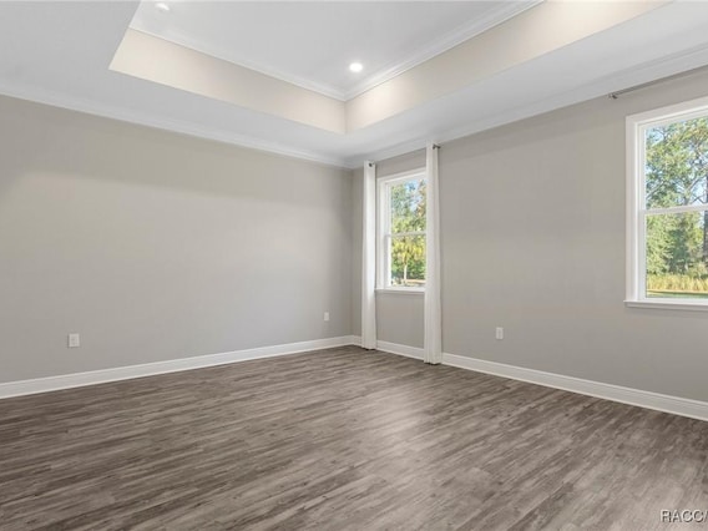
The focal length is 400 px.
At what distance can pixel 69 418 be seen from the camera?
304 centimetres

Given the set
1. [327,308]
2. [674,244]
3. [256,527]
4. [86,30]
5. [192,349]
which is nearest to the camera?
[256,527]

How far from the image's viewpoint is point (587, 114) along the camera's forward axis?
3.67 metres

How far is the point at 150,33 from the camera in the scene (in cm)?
344

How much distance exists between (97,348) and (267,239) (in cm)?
223

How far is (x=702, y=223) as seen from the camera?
3.16 metres

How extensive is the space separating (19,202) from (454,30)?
4215mm

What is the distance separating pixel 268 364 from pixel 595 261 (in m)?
3.65

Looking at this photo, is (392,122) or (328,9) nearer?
(328,9)

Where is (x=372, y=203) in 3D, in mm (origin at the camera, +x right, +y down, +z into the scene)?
(262, -903, 5801)

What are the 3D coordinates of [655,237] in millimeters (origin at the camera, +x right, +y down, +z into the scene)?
(2558, -238, 3371)

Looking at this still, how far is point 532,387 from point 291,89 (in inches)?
157

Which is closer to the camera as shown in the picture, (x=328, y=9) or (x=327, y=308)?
(x=328, y=9)

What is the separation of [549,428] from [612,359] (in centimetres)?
113

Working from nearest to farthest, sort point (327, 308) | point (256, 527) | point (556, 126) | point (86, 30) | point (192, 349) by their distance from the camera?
point (256, 527)
point (86, 30)
point (556, 126)
point (192, 349)
point (327, 308)

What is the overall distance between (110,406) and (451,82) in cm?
413

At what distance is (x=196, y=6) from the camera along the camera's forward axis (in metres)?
3.15

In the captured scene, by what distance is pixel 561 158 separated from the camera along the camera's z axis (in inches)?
152

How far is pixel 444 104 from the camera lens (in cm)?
399

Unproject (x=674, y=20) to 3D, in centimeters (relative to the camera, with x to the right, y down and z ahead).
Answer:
(213, -162, 263)

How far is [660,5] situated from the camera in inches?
97.9

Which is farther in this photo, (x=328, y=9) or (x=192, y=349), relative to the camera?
(x=192, y=349)

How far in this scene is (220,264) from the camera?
4800 millimetres
